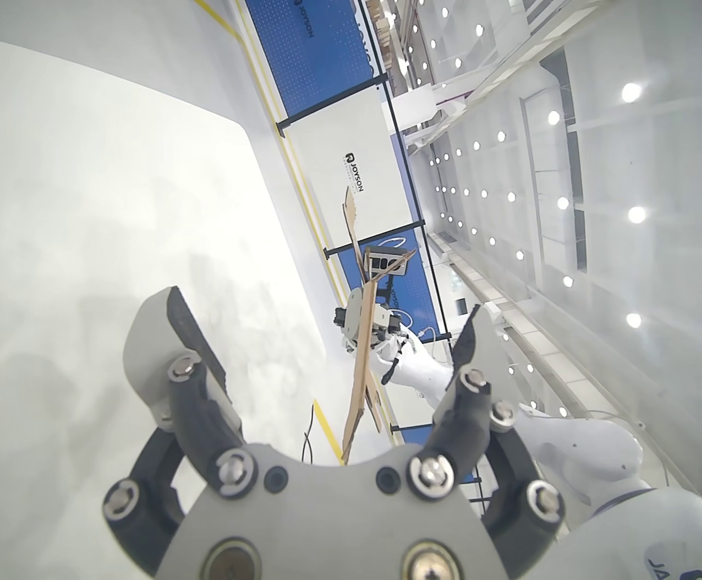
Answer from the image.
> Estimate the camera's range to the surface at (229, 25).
~2.14 m
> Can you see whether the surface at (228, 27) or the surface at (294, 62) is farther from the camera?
the surface at (294, 62)
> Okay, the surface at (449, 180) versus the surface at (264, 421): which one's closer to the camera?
the surface at (264, 421)
